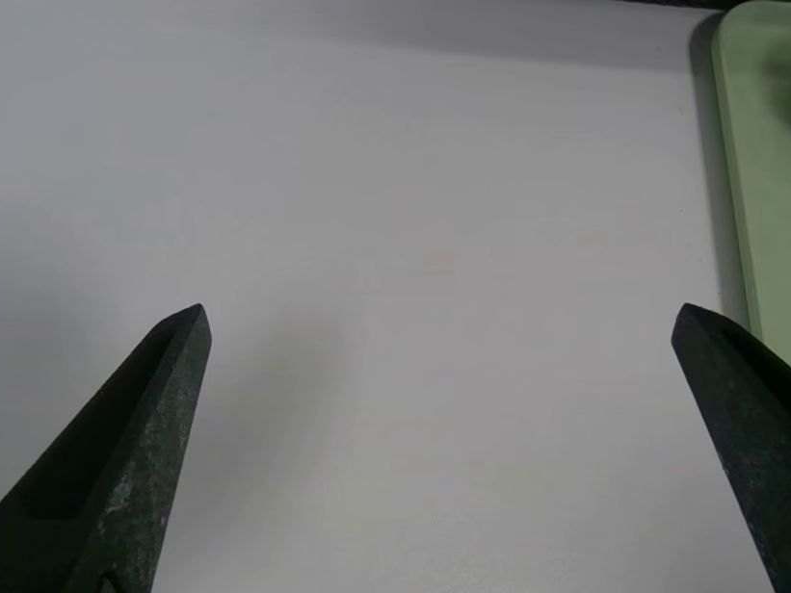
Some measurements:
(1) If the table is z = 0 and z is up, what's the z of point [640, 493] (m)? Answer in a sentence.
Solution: It's 0.000 meters up.
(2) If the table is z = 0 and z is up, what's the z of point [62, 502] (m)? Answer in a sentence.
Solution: Its height is 0.184 meters.
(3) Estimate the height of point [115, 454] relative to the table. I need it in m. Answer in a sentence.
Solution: Its height is 0.179 meters.
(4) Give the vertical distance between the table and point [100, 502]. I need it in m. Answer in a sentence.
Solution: It's 0.185 meters up.
